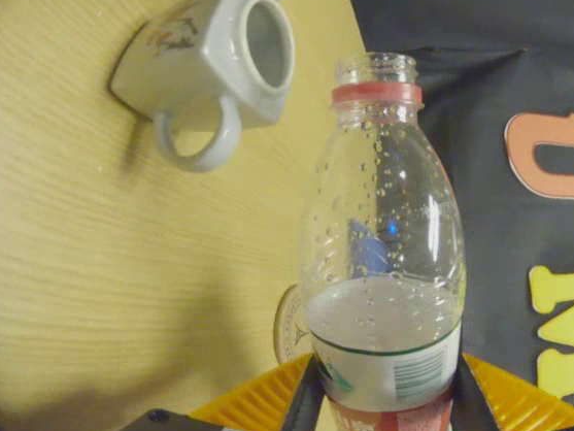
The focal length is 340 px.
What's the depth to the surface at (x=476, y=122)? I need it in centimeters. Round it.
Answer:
Maybe 63 centimeters.
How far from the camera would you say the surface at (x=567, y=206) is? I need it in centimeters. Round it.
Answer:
It's 53 centimeters away.
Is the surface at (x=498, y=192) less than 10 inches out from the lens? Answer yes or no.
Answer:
No.
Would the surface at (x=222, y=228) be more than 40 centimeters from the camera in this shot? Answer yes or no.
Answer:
No.
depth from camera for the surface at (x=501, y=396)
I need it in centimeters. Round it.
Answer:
It's about 8 centimeters away.
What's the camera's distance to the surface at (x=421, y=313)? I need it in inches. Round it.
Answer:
Close to 4 inches.
